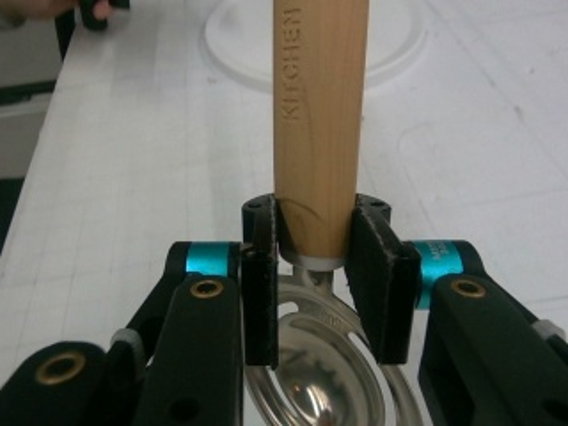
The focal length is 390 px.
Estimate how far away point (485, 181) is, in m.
0.253
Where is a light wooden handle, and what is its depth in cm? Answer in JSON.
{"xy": [318, 25], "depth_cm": 8.5}
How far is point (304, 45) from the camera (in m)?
0.087
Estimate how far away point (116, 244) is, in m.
0.247
